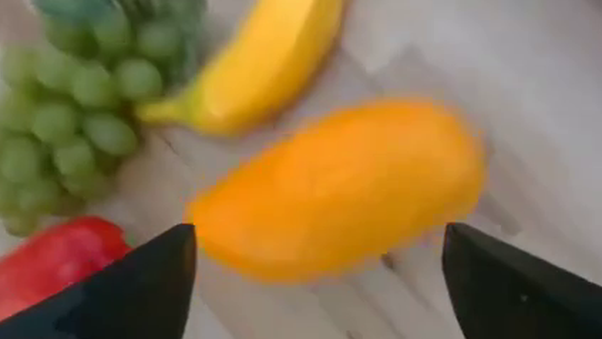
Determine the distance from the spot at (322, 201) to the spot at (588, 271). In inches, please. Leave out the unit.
4.6
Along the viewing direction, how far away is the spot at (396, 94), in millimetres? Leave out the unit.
209
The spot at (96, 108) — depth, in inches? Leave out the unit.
8.0
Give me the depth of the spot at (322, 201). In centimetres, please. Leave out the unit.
16.3
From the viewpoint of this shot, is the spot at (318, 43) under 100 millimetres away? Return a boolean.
False
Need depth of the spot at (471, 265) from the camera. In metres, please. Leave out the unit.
0.094
